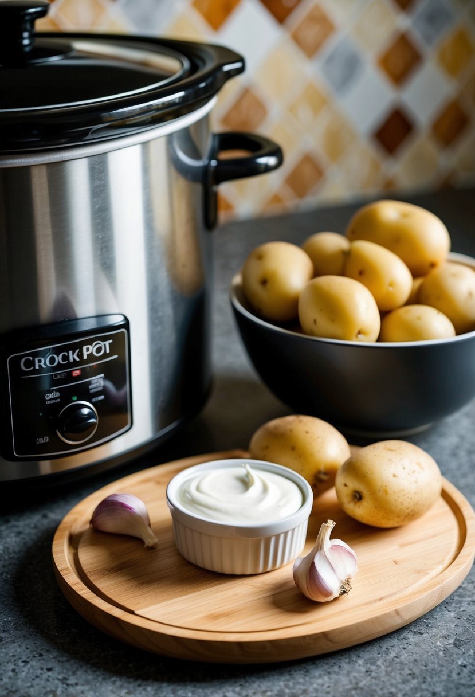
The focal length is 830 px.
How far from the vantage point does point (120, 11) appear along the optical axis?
4.44ft

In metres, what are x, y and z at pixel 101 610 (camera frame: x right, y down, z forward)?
(-0.10, 0.19, 0.61)

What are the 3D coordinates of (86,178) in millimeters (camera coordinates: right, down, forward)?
(-119, -135, 657)

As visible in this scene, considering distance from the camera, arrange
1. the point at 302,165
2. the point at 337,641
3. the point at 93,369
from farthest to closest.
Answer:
the point at 302,165 > the point at 93,369 > the point at 337,641

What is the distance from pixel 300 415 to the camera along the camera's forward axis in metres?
0.79

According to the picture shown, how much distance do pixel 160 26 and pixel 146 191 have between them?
79 centimetres

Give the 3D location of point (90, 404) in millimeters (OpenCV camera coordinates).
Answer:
(-127, 48, 717)

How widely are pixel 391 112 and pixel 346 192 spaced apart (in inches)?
7.0

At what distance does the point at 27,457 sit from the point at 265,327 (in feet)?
0.85

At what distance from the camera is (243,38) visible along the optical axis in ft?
4.78

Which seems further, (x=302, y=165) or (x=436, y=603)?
(x=302, y=165)

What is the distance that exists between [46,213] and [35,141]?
6cm

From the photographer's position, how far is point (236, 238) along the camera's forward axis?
4.90 ft

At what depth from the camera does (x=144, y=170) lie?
27.5 inches

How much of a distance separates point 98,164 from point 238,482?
11.0 inches

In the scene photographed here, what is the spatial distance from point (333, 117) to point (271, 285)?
866 mm

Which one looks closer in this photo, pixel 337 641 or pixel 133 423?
pixel 337 641

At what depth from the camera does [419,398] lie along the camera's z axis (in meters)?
0.80

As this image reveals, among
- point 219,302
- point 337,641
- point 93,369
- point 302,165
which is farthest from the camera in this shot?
point 302,165

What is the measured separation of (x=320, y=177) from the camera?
1632 mm

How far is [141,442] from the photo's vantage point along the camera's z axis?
0.78 metres

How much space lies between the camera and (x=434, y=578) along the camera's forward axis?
2.13 feet

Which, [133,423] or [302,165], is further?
[302,165]
